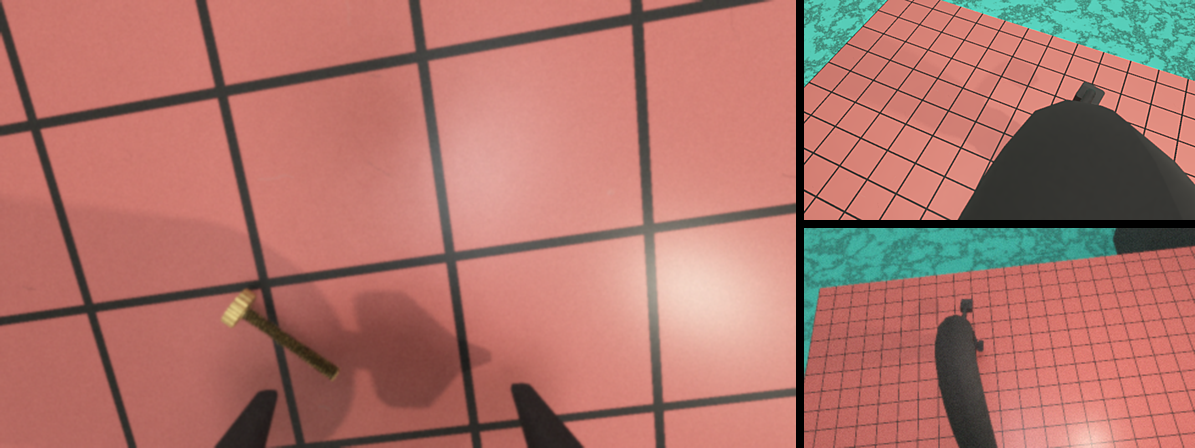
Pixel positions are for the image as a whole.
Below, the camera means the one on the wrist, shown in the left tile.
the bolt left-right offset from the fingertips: 3.8 cm to the left
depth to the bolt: 12.9 cm
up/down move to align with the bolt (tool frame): 1.3 cm up
